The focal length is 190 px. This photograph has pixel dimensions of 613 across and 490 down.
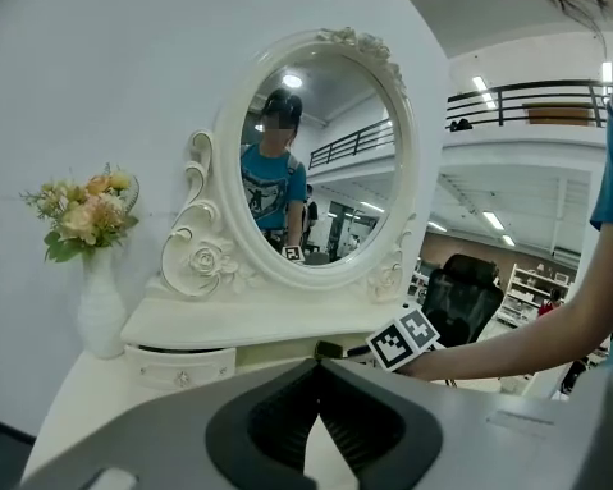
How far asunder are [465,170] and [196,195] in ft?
10.38

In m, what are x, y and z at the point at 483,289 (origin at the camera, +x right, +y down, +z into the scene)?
(1.110, 0.255, 0.929)

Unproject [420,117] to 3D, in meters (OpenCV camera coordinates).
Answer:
(0.364, -0.430, 0.526)

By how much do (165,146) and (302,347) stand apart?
526mm

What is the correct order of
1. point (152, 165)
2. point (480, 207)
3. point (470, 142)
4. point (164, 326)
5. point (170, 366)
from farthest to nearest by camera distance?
point (480, 207) > point (470, 142) > point (152, 165) > point (164, 326) > point (170, 366)

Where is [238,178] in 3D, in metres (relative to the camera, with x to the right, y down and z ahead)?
(-0.125, -0.124, 0.345)

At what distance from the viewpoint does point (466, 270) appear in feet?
3.47

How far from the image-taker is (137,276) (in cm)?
31.7

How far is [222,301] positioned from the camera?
1.250ft

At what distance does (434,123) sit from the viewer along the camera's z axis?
1.933 ft

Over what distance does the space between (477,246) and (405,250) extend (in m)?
5.03

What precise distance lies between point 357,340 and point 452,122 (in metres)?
3.54

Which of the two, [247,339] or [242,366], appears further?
[242,366]

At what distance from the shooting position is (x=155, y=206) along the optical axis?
12.90 inches

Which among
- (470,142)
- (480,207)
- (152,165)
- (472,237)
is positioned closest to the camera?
(152,165)

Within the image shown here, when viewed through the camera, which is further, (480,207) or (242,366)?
(480,207)

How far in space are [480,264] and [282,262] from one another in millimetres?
1324

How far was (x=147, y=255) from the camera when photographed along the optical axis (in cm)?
33.0

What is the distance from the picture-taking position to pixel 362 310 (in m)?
0.52

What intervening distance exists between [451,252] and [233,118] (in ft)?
17.66

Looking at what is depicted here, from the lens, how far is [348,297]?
52.3 cm

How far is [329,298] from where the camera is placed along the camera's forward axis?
49.2 centimetres
